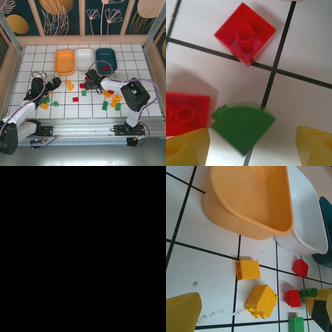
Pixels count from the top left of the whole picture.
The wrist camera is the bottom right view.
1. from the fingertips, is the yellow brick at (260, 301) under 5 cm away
Nope.
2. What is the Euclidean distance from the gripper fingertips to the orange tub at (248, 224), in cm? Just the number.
12.9
